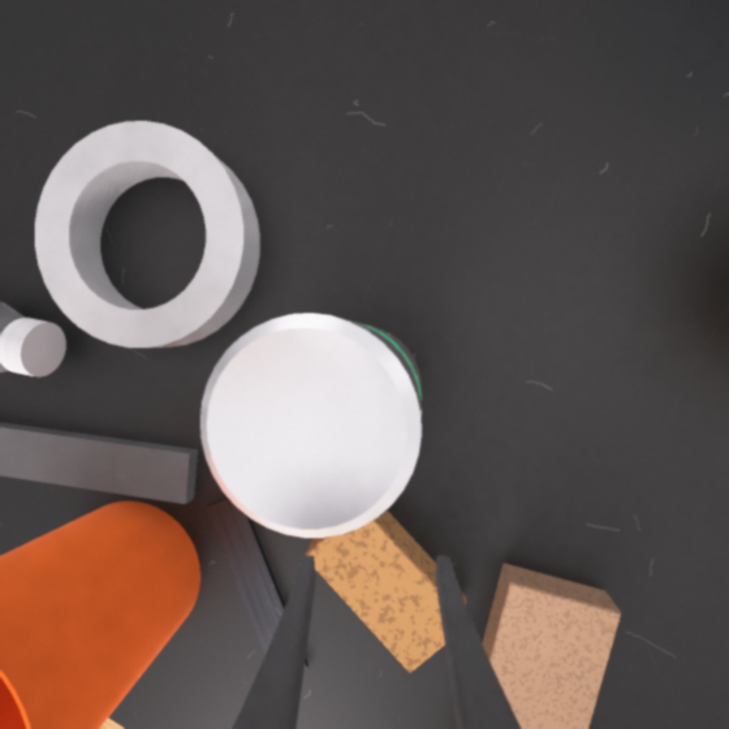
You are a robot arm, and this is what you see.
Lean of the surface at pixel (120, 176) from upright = 0°
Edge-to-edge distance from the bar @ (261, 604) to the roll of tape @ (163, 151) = 9.0 cm
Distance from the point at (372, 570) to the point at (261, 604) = 7.9 cm
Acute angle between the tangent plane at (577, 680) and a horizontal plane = 0°
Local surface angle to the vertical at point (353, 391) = 90°
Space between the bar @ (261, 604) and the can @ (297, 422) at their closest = 6.0 cm
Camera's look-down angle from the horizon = 82°
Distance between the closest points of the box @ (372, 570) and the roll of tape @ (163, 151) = 12.1 cm
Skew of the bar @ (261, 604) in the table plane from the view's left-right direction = 68°
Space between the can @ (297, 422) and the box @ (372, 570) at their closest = 2.4 cm
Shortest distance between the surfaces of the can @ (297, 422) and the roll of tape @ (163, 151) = 4.7 cm
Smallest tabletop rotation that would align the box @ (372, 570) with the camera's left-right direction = 47°
